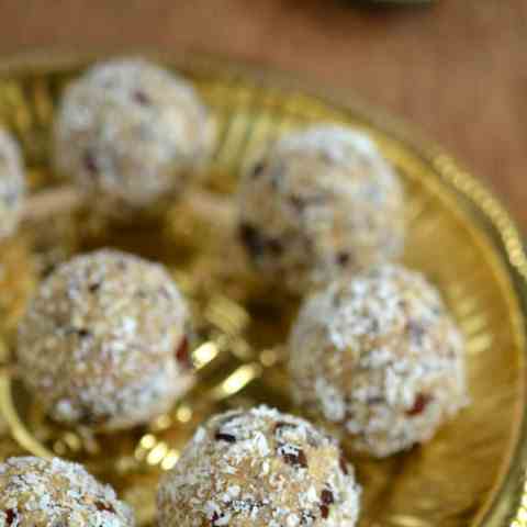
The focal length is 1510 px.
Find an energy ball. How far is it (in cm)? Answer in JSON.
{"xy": [379, 359], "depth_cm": 27.9}
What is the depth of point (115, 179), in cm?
31.5
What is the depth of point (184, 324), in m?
0.293
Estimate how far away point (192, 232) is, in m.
0.337
